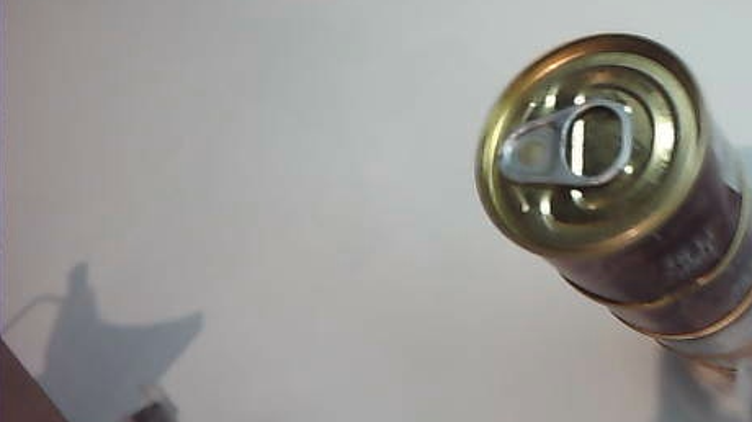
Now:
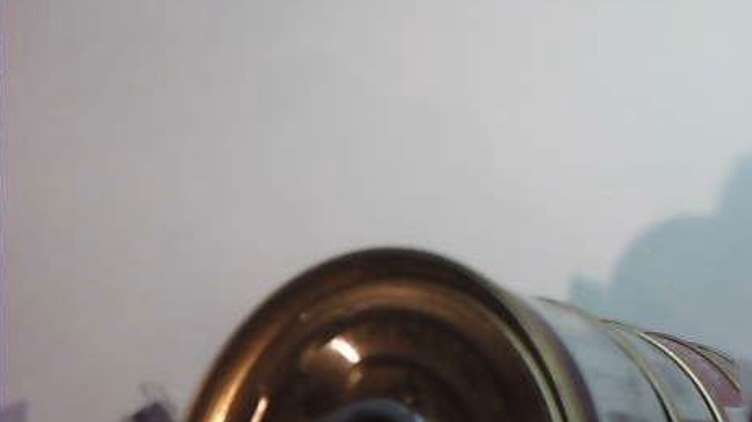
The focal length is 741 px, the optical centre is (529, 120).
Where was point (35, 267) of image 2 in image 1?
[210, 213]
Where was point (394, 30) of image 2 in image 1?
[502, 24]
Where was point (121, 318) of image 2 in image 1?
[284, 246]
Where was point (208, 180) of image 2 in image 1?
[353, 141]
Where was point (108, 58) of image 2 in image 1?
[269, 54]
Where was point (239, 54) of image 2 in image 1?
[377, 47]
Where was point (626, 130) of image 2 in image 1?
hidden
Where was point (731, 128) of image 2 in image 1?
out of view
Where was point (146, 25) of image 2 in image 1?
[300, 28]
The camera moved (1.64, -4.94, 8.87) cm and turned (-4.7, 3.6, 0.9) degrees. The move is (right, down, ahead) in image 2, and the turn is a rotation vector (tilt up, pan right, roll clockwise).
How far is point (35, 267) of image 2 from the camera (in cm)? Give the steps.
Match in image 1: (210, 213)
Lens distortion: small
Without the rotation = (210, 213) rotated by (4.7, -3.6, -0.9) degrees = (157, 159)
Parallax in x = 157 − 35 = 122 px
Pixels from centre = 157 − 529 = -372 px
Depth = (focal length × move right − pixels from centre × move ahead) ÷ parallax = (741 × 1.64 − (-372) × 8.87) ÷ 122 = (1215.24 − (-3299.64)) ÷ 122 = 4514.88 ÷ 122 = 37.0 cm
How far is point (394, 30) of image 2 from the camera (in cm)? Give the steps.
Match in image 1: (502, 24)
Lens distortion: small
Without the rotation = (502, 24) rotated by (4.7, -3.6, -0.9) degrees = (452, -38)
Parallax in y = -38 − 30 = -68 px
Pixels from centre = -38 − 120 = -158 px
Depth = (focal length × move down − pixels from centre × move ahead) ÷ parallax = (741 × (-4.94) − (-158) × 8.87) ÷ (-68) = (-3660.54 − (-1401.46)) ÷ (-68) = -2259.08 ÷ (-68) = 33.2 cm
